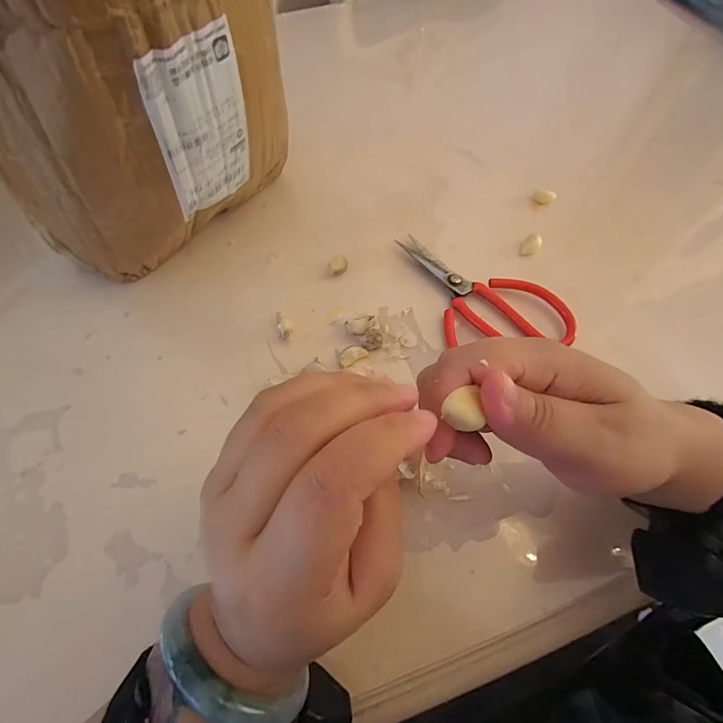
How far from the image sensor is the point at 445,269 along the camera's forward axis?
0.356 metres

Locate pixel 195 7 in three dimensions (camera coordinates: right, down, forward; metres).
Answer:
(-0.092, -0.195, 0.207)

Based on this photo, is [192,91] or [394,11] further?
[394,11]

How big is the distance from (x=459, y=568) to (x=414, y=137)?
3.883 ft

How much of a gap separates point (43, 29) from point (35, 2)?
1.1cm

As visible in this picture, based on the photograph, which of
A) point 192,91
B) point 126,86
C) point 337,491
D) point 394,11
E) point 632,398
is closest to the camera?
point 337,491

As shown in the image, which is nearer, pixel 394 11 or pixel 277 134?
pixel 277 134

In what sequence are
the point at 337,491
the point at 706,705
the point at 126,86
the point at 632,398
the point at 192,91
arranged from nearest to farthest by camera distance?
1. the point at 337,491
2. the point at 632,398
3. the point at 126,86
4. the point at 192,91
5. the point at 706,705

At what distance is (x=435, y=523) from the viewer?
10.27 inches

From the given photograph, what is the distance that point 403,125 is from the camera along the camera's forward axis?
3.569ft

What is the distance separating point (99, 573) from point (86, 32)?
1.017 ft

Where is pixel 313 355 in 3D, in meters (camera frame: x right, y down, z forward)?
(-0.041, -0.005, 0.321)

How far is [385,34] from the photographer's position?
2.827 ft

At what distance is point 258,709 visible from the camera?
153 millimetres

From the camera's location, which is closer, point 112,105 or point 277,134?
point 112,105

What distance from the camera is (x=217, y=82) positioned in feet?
0.799

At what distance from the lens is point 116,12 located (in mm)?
179

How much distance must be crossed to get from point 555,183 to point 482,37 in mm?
1277

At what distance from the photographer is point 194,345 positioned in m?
0.329

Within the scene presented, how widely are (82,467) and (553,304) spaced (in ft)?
1.326

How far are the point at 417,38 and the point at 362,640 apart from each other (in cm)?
116.7

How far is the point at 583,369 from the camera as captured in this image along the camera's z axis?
0.503 feet

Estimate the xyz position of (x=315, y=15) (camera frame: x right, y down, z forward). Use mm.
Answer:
(-89, -664, 722)
